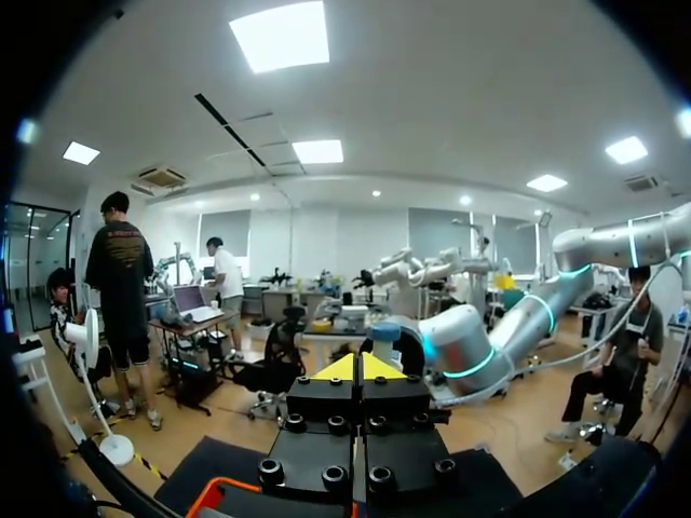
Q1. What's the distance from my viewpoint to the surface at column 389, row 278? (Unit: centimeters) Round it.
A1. about 149 centimeters

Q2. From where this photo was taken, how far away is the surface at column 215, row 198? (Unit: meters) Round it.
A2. about 3.82 meters

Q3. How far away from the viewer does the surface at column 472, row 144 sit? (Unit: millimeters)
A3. about 2179 millimeters

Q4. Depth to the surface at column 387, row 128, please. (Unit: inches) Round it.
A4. about 83 inches

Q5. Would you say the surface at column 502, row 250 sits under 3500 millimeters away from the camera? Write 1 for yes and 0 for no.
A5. 0

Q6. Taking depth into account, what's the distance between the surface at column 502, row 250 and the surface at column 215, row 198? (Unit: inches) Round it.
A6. about 261 inches

